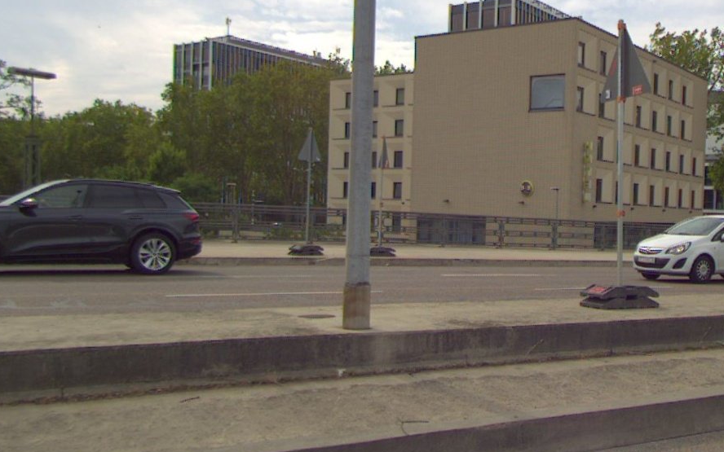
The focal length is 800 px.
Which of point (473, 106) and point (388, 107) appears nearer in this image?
point (473, 106)

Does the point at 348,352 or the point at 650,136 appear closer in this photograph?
the point at 348,352

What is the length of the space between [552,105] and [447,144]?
8579mm

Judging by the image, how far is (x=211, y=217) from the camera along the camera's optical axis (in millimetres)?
15757

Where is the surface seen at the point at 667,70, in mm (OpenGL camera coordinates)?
(24499, 12050, -61958)

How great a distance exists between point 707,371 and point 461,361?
2.05m

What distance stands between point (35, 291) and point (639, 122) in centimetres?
5347

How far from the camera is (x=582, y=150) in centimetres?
5057

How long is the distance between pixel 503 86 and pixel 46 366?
49416 mm

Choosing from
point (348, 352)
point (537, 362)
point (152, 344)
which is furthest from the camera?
point (537, 362)

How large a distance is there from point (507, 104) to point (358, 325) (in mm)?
47639

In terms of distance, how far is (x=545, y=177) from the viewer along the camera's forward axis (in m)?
50.4

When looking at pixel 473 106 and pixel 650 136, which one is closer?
pixel 473 106

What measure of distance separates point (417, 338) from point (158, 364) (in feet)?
6.41

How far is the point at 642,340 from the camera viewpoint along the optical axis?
734 centimetres

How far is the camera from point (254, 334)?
6105 mm

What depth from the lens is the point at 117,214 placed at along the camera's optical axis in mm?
15034

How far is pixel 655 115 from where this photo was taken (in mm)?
60356

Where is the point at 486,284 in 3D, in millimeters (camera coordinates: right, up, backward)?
(2035, -919, -12921)

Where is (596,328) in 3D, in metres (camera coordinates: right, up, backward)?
(2.15, -0.90, -7.15)

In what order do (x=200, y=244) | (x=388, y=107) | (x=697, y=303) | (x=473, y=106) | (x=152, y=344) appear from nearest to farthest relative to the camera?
(x=152, y=344), (x=697, y=303), (x=200, y=244), (x=473, y=106), (x=388, y=107)

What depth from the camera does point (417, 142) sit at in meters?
57.3

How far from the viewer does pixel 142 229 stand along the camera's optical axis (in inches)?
598
